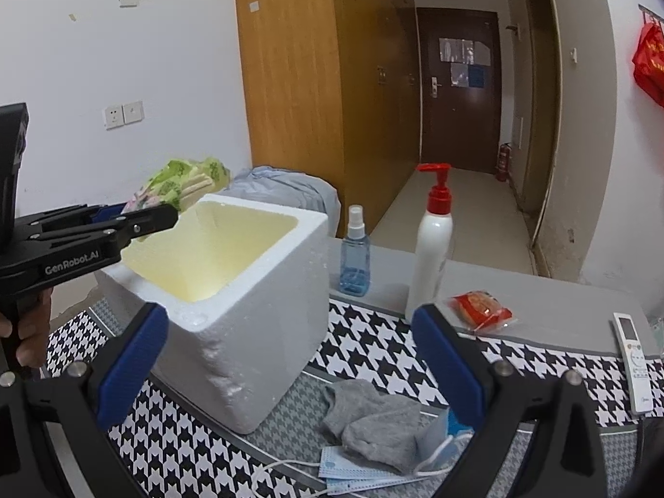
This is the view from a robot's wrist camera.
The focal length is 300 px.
**Question:** Please determine how far apart the grey cloth at (366, 420) and the blue spray bottle at (355, 254) are.
**Answer:** Somewhere around 22.0cm.

**Question:** Ignore everything else; how wide is the blue spray bottle at (355, 254)?
**Answer:** Somewhere near 4.0cm.

**Question:** need distance the white pump bottle at (430, 251) to the red snack packet at (480, 312)
**Answer:** Around 12.4cm, point to point.

